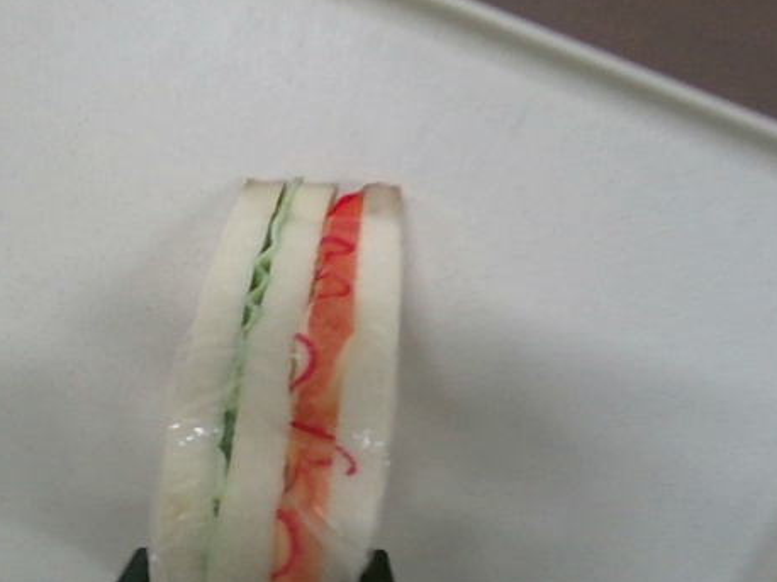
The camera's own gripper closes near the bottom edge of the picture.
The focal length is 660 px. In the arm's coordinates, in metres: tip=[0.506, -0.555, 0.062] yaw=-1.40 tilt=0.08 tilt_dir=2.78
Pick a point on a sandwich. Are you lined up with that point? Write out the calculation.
Sandwich: at (284, 481)
Spot straight below the gripper: (264, 579)
Offset right in the image ~ 0.007 m
Offset up in the image ~ 0.033 m
Image right, in the arm's axes = (cos(yaw), sin(yaw)) = (cos(-1.40), sin(-1.40)) = (0.170, -0.985)
Image up, in the arm's axes = (-sin(yaw), cos(yaw)) = (0.985, 0.170)
Move = offset right * image right + offset up * image up = 0.007 * (0.170, -0.985) + 0.033 * (0.985, 0.170) = (0.034, -0.001) m
Goal = tip + move = (0.506, -0.555) + (0.034, -0.001) = (0.540, -0.556) m
Length of the move = sqrt(0.034**2 + (-0.001)**2) = 0.034 m
Lined up (within 0.02 m)? 0.034 >= 0.02, so no
